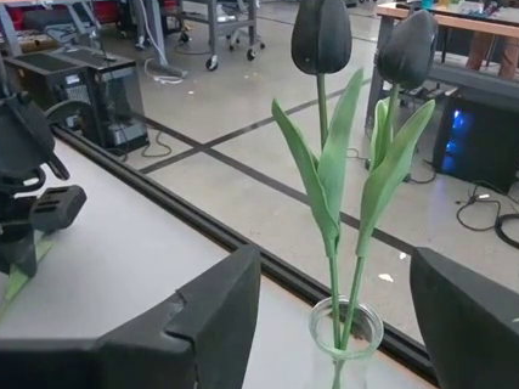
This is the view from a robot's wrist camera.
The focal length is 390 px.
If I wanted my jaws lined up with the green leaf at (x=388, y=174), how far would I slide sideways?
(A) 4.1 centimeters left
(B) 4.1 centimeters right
B
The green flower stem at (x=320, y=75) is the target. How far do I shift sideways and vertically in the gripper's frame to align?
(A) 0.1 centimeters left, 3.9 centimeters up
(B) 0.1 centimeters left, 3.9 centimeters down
A
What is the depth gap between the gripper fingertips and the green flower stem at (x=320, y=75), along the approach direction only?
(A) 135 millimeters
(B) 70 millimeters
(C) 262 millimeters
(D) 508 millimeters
A
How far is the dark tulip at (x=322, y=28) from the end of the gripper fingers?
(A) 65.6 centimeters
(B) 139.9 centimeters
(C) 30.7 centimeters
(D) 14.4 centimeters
D
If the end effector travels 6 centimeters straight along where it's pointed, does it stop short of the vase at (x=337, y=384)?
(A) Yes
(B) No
A
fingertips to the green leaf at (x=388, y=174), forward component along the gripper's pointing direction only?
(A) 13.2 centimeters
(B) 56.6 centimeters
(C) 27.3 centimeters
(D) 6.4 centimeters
A
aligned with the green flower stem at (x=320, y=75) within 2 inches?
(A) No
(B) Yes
B
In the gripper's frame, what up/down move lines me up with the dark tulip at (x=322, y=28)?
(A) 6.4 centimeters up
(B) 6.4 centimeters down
A
